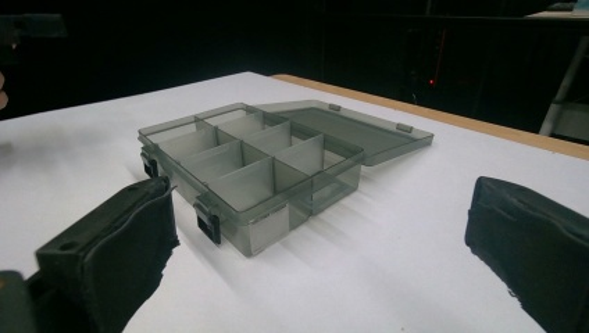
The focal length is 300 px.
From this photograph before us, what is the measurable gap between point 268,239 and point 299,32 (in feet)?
4.111

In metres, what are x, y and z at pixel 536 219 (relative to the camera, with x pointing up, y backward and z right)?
(-0.011, -0.061, 0.049)

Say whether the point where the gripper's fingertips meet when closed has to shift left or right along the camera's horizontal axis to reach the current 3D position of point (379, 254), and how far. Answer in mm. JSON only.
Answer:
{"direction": "right", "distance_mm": 52}

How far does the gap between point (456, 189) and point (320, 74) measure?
132.9 cm

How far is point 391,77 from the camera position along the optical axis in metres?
1.534

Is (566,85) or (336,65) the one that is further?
(336,65)

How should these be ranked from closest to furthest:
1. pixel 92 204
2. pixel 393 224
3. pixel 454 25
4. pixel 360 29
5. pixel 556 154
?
pixel 393 224 → pixel 92 204 → pixel 556 154 → pixel 454 25 → pixel 360 29

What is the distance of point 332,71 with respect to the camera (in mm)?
1567

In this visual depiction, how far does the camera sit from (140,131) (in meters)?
0.312

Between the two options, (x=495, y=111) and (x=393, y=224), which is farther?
(x=495, y=111)

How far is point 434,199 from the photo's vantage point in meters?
0.273

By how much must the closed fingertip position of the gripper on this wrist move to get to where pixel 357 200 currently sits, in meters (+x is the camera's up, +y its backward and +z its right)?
(-0.024, -0.159, 0.048)

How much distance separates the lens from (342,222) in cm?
24.5

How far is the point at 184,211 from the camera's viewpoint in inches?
10.14

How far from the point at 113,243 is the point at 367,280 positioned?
16.9 centimetres

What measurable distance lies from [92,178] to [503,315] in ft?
1.204

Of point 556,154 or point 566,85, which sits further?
point 566,85

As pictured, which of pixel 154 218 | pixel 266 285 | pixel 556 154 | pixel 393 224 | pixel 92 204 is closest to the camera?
pixel 154 218

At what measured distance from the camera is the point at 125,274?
0.064 metres

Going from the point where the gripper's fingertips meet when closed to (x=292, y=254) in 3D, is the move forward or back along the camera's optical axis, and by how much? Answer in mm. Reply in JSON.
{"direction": "forward", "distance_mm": 103}

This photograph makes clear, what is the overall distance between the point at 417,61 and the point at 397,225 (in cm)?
167.9

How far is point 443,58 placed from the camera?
1.768 metres

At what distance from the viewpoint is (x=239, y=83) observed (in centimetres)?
63.7

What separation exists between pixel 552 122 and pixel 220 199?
1620 mm

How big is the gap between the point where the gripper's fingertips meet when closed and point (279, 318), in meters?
0.102

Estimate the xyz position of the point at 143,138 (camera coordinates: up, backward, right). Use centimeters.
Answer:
(2.8, -30.1, -15.0)

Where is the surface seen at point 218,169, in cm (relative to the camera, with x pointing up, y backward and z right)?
(-0.3, -28.0, -7.0)
